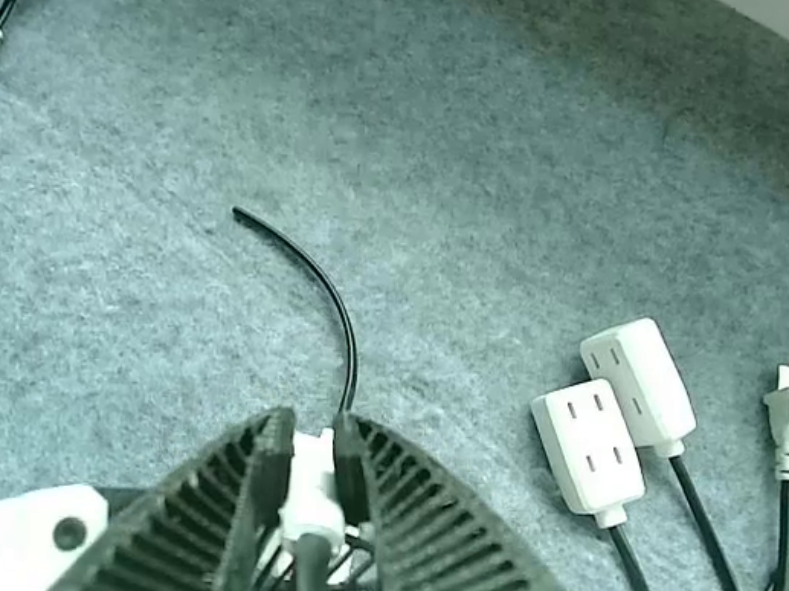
<question>Am I right that the white connector seen at 591,452 is wider than 7 cm?
(A) No
(B) Yes</question>
<answer>A</answer>
<question>longest dimension the white connector seen at 591,452
(A) 5.6 cm
(B) 3.0 cm</question>
<answer>A</answer>
<question>Camera distance of the white connector seen at 591,452?
(A) 27.3 cm
(B) 6.6 cm
(C) 13.4 cm
(D) 55.6 cm</question>
<answer>A</answer>
